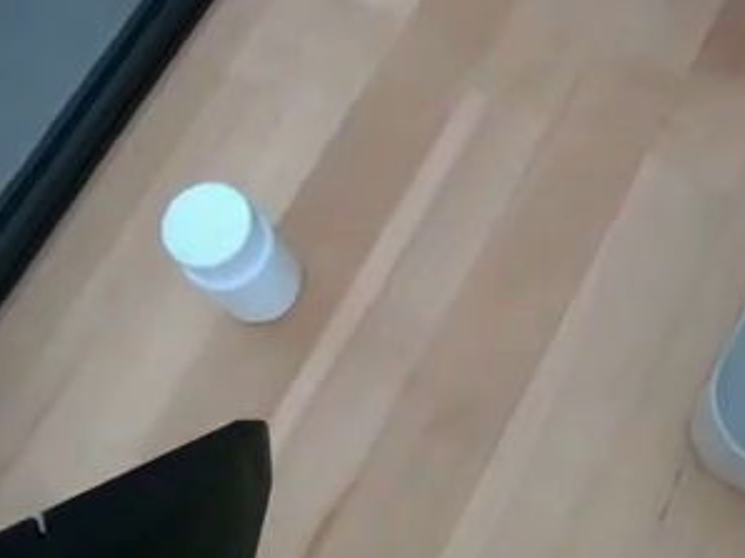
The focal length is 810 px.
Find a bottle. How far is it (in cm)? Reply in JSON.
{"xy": [231, 251], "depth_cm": 31.4}
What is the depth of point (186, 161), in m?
0.406
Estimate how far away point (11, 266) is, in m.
0.388
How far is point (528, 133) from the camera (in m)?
0.399
